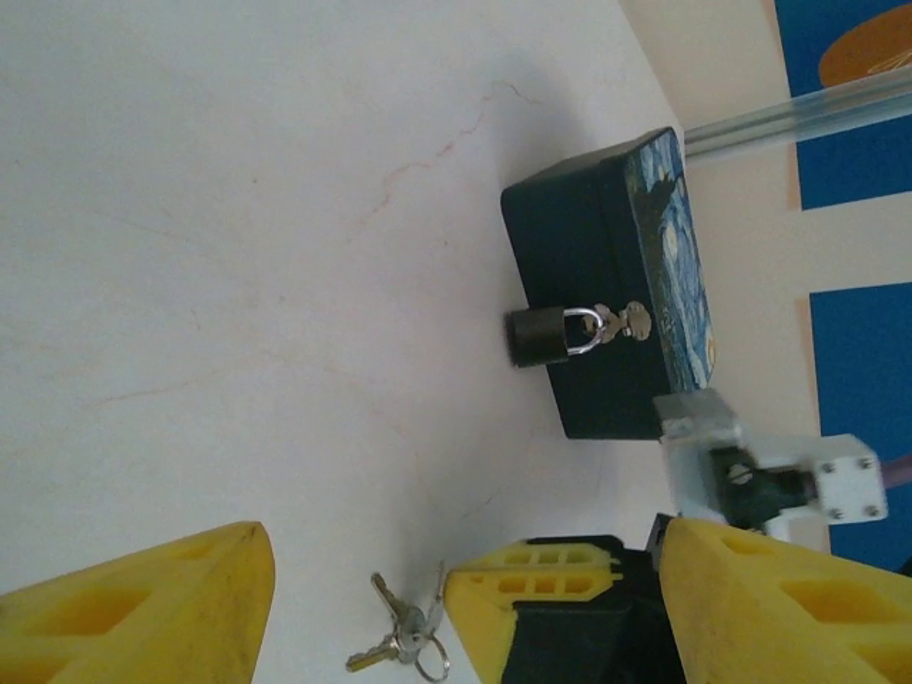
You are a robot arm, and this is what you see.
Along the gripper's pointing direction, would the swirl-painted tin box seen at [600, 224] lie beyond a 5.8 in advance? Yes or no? yes
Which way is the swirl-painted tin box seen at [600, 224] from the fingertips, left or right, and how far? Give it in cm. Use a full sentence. Taken left-right from the claw, the swirl-painted tin box seen at [600, 224] is located 7.2 cm to the right.
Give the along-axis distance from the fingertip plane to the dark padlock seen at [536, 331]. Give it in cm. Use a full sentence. Counting only the direction the gripper points, the dark padlock seen at [536, 331] is ahead of the jaw tips by 21.0 cm.
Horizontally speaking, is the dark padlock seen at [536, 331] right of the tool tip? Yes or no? yes
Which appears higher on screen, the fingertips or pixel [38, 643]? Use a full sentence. The fingertips are higher in the 2D image.
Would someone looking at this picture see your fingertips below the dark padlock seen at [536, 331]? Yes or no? Yes.
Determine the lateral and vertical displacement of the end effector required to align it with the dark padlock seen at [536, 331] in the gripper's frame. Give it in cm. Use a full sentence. The alignment correction needed for the dark padlock seen at [536, 331] in the gripper's own frame is 4.0 cm to the right and 5.6 cm down.
